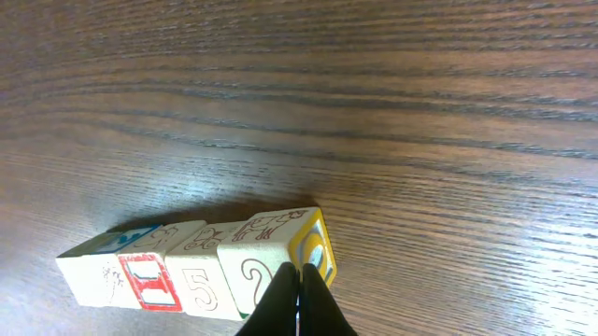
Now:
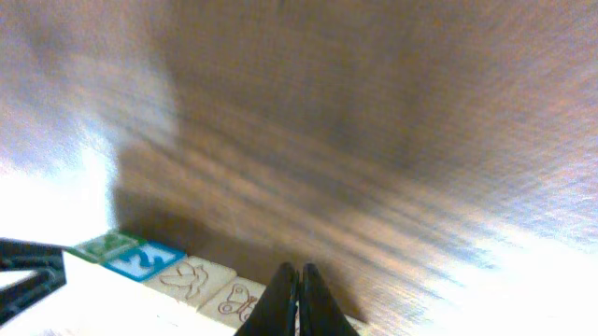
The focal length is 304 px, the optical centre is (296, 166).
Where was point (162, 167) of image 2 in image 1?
[128, 146]
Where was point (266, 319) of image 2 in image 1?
on the gripper
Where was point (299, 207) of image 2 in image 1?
[254, 129]
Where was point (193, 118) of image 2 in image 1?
[137, 84]
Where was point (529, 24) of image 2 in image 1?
out of view
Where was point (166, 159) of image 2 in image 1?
[129, 136]
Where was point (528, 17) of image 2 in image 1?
out of view
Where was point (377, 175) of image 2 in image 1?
[310, 62]
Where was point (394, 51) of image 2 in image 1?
out of view
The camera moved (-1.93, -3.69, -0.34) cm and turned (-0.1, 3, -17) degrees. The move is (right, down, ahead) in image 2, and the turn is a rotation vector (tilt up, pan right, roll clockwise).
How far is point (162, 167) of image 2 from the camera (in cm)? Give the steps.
Match in image 1: (128, 146)
Lens distortion: small
Without the rotation = (128, 146) rotated by (0.1, -3, 17) degrees = (121, 93)
Parallax in y = 93 − 167 = -74 px
Pixels from centre = 93 − 166 = -73 px
Depth = (focal length × move down − pixels from centre × move ahead) / parallax = (304 × (-3.69) − (-73) × (-0.34)) / (-74) = (-1121.76 − 24.82) / (-74) = -1146.58 / (-74) = 15.5 cm
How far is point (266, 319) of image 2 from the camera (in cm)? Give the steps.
Match in image 1: it moves with the camera, so can't triangulate
Estimated depth ≈ 6.0 cm
